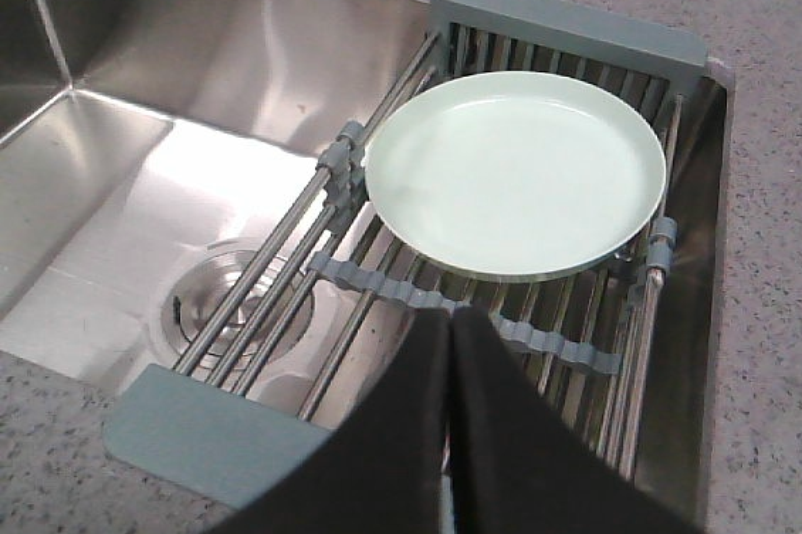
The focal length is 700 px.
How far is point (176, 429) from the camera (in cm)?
23.9
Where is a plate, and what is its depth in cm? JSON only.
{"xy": [515, 176], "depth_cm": 43.2}
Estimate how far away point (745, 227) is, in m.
0.344
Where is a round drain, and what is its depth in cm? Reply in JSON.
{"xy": [200, 290], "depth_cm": 51.2}
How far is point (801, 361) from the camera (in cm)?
28.9
